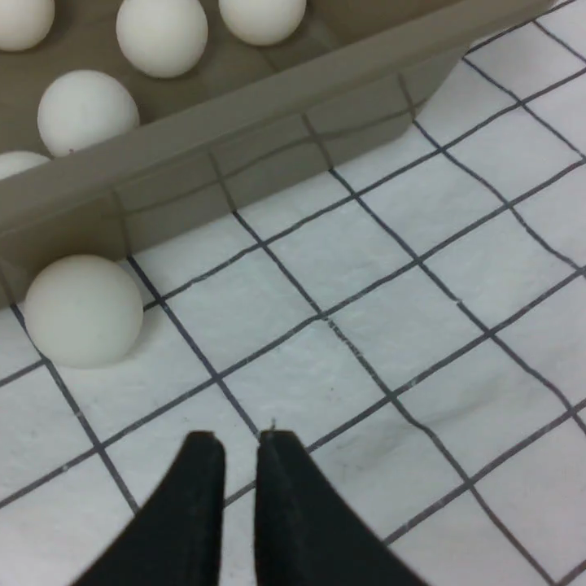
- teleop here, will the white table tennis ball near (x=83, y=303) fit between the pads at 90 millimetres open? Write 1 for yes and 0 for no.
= 1
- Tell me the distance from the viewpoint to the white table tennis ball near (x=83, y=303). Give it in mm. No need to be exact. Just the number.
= 243
